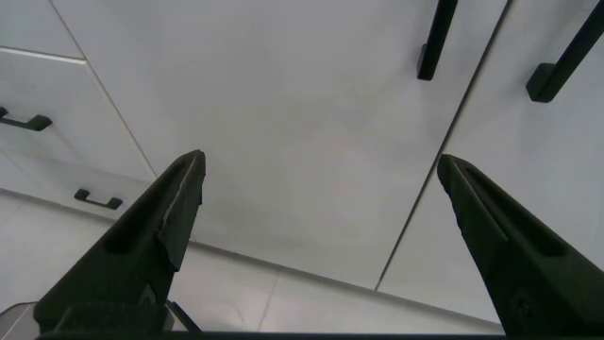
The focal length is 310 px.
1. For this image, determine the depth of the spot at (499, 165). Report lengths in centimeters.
29.1
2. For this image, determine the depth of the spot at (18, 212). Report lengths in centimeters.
85.2
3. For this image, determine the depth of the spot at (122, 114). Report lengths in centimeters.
40.1
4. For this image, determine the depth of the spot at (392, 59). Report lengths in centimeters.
24.8
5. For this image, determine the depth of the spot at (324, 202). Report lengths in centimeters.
42.1
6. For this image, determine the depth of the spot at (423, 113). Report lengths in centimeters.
27.4
